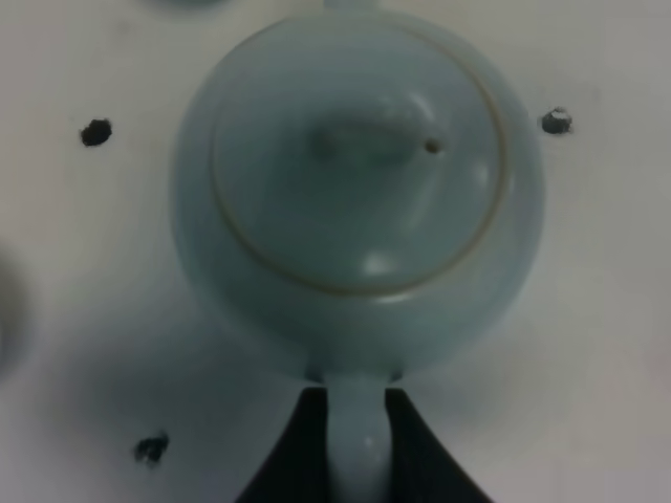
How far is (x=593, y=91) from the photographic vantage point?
0.752 feet

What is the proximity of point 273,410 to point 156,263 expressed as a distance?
0.212 feet

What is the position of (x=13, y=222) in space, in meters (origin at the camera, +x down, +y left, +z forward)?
(-0.010, 0.113, 0.226)

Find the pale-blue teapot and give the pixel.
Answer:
(356, 178)

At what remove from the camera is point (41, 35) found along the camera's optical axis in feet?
0.772

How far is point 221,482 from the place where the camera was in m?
0.212

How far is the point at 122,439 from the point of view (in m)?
0.216

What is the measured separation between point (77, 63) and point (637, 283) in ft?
0.702

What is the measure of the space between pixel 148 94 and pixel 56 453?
127mm

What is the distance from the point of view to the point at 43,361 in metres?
0.219

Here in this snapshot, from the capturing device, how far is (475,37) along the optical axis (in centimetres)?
23.1

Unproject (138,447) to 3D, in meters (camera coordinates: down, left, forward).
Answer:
(0.066, 0.066, 0.215)

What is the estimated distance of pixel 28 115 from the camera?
0.763ft

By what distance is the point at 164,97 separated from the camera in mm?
229

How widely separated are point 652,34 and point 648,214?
0.065m
